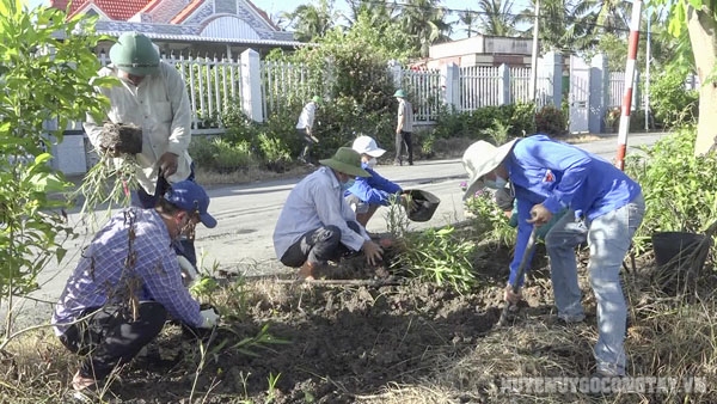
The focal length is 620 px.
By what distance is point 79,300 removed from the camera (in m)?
2.64

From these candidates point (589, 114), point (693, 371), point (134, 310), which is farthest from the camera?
point (589, 114)

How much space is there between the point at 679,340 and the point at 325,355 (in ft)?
6.16

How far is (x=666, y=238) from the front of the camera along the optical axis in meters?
3.88

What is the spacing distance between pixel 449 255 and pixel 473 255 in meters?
0.32

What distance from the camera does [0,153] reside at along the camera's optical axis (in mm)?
2238

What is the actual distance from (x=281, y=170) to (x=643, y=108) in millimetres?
17100

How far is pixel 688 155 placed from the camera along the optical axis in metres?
4.67

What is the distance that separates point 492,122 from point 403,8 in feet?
94.3

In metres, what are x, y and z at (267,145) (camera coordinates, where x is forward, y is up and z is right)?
(12.32, 1.13, -1.83)

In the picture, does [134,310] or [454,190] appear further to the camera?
[454,190]

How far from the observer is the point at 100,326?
2.61 metres

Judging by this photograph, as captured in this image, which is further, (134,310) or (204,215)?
(204,215)

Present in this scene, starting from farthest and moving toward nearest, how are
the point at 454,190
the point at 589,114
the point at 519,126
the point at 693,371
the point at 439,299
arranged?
the point at 589,114
the point at 519,126
the point at 454,190
the point at 439,299
the point at 693,371

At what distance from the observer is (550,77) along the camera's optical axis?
20.6m

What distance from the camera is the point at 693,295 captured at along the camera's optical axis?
3742 millimetres

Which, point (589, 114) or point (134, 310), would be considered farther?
point (589, 114)

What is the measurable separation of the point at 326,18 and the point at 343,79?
25431mm

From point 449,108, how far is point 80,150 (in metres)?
10.2

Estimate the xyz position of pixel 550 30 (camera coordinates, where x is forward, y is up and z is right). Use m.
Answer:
(41.09, 11.42, 12.77)

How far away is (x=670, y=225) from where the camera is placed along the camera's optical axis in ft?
14.5

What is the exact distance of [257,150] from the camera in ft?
41.1

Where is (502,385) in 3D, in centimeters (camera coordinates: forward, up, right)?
(281, -83, 65)
